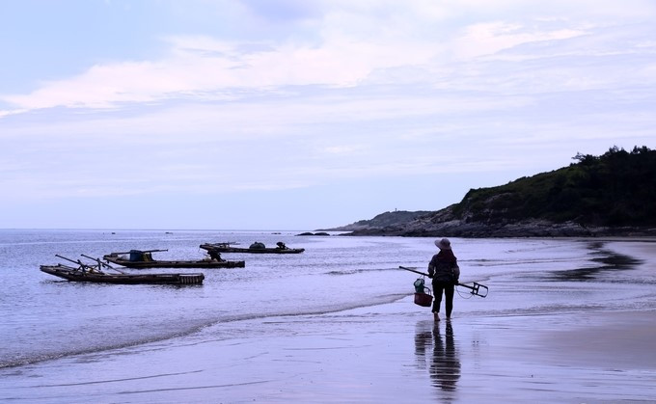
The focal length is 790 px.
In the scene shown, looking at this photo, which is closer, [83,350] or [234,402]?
[234,402]

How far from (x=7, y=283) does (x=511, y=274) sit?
27.2 meters

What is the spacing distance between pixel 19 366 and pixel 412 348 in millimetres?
6806

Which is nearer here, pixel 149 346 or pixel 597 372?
pixel 597 372

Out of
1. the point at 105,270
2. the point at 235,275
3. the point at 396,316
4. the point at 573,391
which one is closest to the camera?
the point at 573,391

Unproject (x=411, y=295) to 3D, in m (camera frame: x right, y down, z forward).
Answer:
(2.87, 3.22, 27.03)

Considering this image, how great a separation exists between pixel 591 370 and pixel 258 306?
54.3ft

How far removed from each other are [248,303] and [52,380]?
15776 mm

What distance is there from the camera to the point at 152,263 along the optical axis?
178ft

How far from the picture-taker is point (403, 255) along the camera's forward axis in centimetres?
7331

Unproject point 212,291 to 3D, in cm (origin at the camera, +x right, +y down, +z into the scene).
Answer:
(-503, 391, 3425)

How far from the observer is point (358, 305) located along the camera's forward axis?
24.2m

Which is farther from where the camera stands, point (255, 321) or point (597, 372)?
point (255, 321)

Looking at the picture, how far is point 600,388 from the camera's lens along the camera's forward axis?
9.36 metres

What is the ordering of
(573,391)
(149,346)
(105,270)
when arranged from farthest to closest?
1. (105,270)
2. (149,346)
3. (573,391)

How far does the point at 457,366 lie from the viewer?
11234mm

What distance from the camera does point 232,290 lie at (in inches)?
1359

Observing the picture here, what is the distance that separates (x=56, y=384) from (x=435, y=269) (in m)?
8.77

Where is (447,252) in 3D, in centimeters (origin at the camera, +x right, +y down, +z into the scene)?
(261, 110, 1723)

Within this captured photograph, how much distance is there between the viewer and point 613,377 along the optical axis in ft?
33.1

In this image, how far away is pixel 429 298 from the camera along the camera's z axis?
18.9 m

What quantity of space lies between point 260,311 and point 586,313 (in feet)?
31.4

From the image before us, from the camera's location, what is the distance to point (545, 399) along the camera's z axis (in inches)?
343
